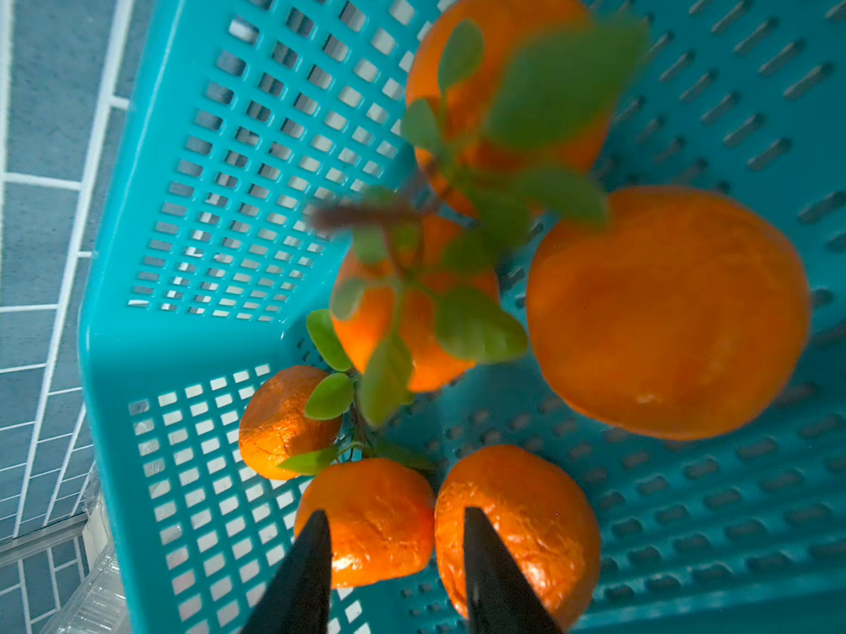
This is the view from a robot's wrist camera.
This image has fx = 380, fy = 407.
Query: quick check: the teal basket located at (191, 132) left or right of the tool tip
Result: left
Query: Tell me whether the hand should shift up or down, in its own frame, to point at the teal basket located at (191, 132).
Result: up
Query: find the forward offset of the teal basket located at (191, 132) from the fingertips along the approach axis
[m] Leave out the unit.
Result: 0.094
